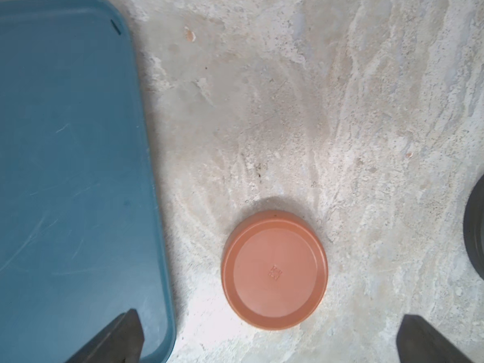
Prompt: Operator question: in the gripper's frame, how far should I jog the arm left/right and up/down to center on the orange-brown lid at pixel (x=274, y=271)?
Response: 3mm right, 68mm down.

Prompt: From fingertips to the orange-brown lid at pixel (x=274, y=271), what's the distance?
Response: About 114mm.

